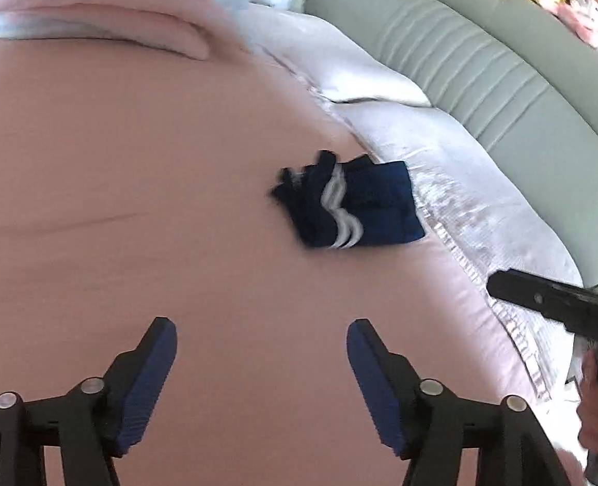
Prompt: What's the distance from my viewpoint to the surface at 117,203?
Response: It's about 24.5 centimetres away.

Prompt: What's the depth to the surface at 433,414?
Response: Looks like 6.7 centimetres.

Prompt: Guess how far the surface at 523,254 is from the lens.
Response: Approximately 46.6 centimetres.

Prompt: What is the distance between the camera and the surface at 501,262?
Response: About 43.7 centimetres from the camera.

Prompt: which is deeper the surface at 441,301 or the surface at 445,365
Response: It's the surface at 441,301.

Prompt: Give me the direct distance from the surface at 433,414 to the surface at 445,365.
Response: Roughly 29.5 centimetres in a straight line.

